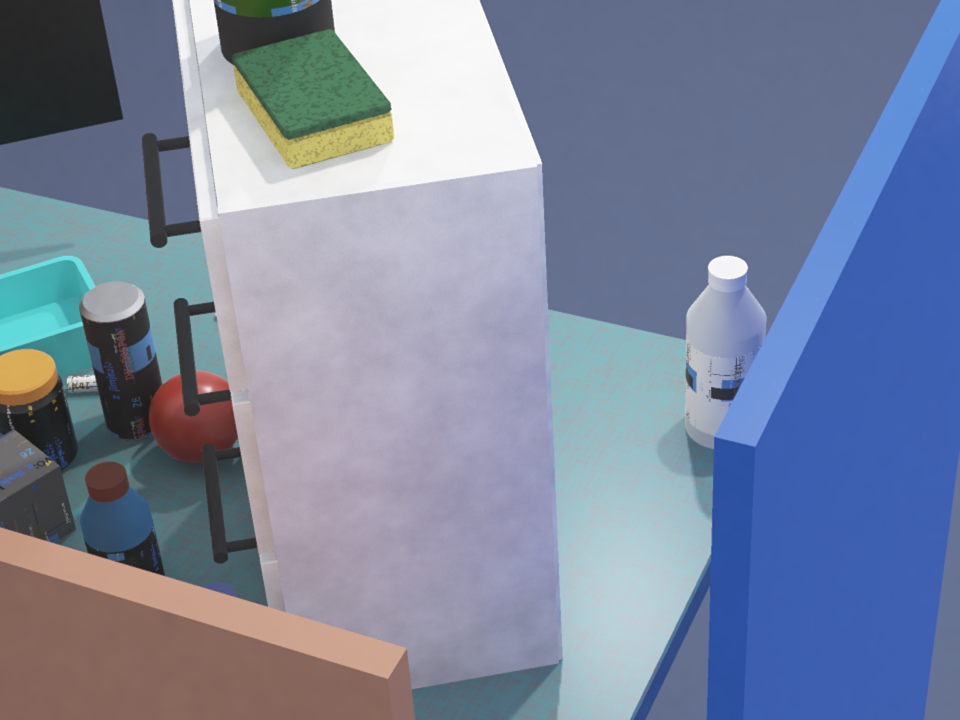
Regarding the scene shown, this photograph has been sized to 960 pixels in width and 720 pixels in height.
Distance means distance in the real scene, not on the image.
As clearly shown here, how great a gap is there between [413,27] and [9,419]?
20.03 inches

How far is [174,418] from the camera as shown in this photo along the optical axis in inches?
61.65

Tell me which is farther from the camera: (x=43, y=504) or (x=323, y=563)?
(x=43, y=504)

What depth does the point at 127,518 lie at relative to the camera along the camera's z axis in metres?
1.414

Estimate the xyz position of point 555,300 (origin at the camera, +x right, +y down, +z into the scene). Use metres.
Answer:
(0.121, -0.095, 3.115)

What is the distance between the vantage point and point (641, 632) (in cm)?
143.6

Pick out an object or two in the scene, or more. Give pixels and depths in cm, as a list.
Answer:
- jar (36, 404): 155.8 cm
- sponge (313, 98): 116.9 cm

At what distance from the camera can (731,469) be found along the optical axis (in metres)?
0.913

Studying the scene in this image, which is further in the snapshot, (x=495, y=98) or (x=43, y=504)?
(x=43, y=504)

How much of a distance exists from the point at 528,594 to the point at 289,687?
1.524 ft

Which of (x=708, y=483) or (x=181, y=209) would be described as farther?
(x=181, y=209)

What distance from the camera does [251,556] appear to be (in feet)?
4.991

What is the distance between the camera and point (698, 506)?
153.7 centimetres

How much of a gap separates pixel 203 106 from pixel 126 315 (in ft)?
1.179

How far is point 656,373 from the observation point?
1668 millimetres

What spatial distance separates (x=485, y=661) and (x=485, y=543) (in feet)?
0.385

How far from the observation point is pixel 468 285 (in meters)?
1.191

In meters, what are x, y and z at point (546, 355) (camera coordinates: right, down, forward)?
(0.042, -0.003, 1.240)
